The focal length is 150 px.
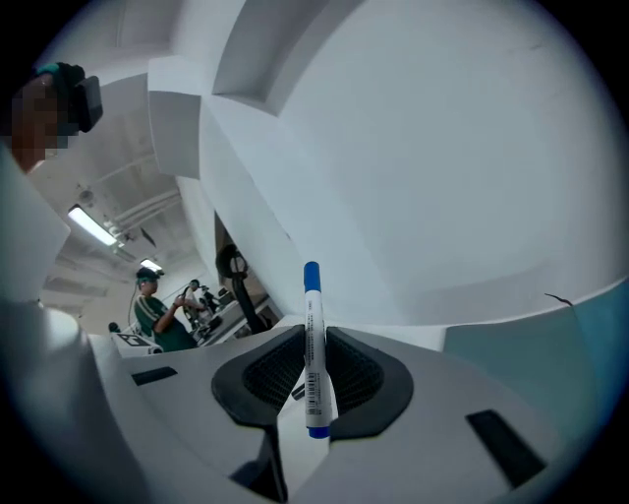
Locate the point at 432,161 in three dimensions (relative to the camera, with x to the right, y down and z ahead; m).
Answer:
(0.107, -0.083, 0.101)

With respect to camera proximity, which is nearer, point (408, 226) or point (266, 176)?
point (408, 226)

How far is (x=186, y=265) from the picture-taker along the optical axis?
388.0cm

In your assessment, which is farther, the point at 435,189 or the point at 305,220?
the point at 305,220

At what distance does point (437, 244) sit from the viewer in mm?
130

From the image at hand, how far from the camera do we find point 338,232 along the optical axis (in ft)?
0.700

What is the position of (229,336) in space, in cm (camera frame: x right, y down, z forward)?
(-66.7, 64.4, 98.1)

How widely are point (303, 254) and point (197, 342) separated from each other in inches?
56.17

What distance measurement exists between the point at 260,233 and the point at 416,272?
0.330 m

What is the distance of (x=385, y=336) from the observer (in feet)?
0.672

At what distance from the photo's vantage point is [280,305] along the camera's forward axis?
22.33 inches

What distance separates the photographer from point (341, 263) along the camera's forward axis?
0.774 ft

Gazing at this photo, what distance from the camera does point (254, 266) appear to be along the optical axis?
0.543 m

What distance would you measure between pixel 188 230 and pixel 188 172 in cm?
377.5

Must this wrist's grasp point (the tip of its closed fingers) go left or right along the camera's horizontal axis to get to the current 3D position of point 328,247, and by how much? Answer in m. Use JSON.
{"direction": "right", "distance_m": 0.030}

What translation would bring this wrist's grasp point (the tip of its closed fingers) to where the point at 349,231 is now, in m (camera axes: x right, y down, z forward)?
(0.055, -0.083, 0.094)

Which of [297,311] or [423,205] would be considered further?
[297,311]

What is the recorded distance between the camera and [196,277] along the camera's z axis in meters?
3.911

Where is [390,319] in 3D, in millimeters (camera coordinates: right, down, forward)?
(126, 109, 219)

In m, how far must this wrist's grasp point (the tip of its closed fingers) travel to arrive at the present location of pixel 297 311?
0.386

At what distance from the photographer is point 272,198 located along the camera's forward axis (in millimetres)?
271

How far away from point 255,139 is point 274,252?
0.896 feet

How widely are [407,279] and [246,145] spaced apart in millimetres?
397

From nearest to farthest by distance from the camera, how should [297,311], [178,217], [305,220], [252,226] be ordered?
1. [305,220]
2. [252,226]
3. [297,311]
4. [178,217]

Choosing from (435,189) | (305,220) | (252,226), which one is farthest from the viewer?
(252,226)

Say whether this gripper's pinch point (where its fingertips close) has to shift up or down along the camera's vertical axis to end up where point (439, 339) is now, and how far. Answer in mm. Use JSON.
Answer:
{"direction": "down", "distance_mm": 56}
